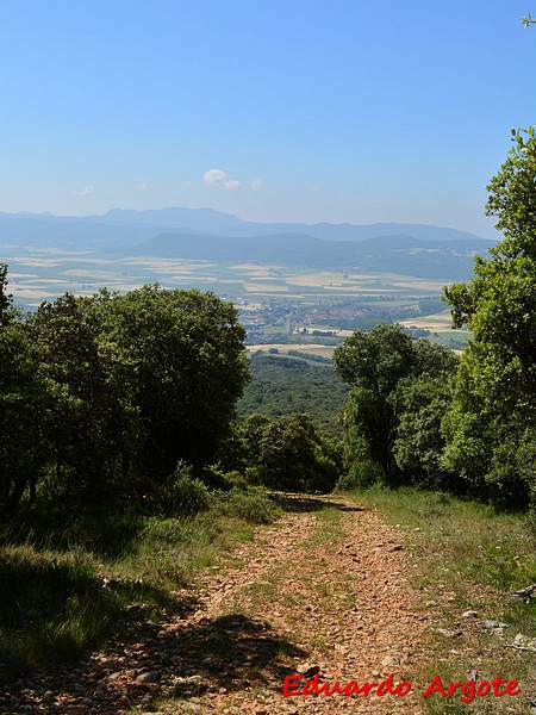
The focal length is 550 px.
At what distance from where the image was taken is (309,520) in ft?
57.5

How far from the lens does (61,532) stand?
11.4 metres

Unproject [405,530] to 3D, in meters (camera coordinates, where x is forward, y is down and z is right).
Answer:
(15.58, 4.90, 3.89)

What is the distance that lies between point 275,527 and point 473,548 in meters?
5.86

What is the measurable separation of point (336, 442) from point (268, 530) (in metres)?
46.9

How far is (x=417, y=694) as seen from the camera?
19.6 feet

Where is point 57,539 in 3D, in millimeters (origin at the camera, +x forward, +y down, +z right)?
(11008, 3632, -4204)

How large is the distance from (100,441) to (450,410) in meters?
14.4

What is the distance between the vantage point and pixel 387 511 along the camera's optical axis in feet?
66.5

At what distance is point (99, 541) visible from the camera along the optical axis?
1151 centimetres

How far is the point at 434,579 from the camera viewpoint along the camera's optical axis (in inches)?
404

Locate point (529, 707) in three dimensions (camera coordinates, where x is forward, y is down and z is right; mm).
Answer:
(5363, 3406, 2547)

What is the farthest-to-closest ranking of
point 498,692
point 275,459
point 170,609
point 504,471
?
point 275,459, point 504,471, point 170,609, point 498,692

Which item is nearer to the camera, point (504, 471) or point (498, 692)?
point (498, 692)

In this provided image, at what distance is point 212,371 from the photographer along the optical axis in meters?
21.4

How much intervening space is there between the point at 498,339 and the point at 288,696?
20.6 feet

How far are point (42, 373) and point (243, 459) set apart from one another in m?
27.5

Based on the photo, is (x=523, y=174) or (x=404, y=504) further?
(x=404, y=504)

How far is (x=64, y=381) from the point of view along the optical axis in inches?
596

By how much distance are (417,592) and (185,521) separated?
6452mm

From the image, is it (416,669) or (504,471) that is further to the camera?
(504,471)

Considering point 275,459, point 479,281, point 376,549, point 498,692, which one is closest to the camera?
point 498,692

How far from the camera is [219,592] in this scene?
980 cm
